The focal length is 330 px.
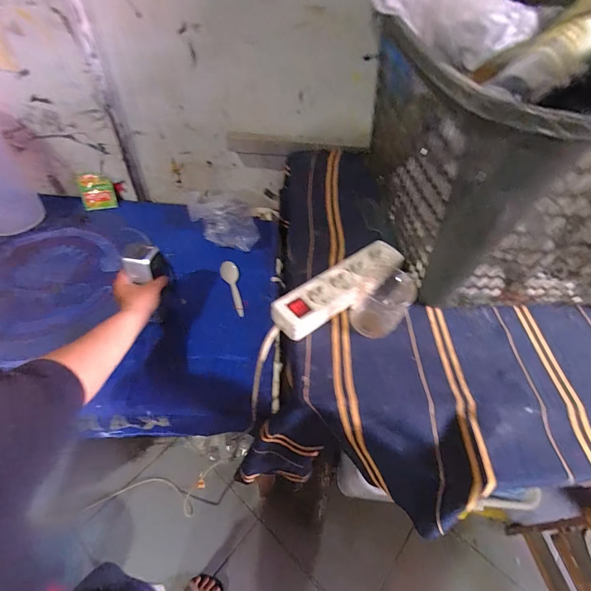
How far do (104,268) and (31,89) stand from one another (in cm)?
38.3

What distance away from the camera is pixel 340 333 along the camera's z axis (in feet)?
1.543

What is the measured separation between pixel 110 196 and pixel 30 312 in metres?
0.361

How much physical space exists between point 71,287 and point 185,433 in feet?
1.252

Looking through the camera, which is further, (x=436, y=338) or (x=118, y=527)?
(x=118, y=527)

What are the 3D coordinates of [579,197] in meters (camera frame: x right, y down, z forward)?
(0.271, -0.094, 0.315)

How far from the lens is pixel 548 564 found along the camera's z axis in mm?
992

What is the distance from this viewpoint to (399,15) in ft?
1.594

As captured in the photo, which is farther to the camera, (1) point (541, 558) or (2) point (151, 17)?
(1) point (541, 558)

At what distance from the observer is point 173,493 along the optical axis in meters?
1.108

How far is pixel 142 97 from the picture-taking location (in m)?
0.730

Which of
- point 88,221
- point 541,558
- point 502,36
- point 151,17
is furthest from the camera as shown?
point 541,558

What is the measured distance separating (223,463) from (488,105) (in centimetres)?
121.0

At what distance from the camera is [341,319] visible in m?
0.481

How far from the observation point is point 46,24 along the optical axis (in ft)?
1.961

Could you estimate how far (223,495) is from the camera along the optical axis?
3.686 feet

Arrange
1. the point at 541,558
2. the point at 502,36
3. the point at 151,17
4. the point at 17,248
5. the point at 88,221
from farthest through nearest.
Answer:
the point at 541,558 → the point at 88,221 → the point at 17,248 → the point at 151,17 → the point at 502,36

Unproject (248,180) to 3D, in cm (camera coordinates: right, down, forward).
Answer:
(-12.8, -31.1, 89.3)

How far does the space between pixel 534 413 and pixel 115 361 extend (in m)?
0.561

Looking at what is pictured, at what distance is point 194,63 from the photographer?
684 mm

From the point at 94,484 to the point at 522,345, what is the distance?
4.158 feet

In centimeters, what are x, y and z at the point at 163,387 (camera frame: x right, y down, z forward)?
(-22.7, 15.7, 56.6)

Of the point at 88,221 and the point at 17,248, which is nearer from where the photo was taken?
the point at 17,248
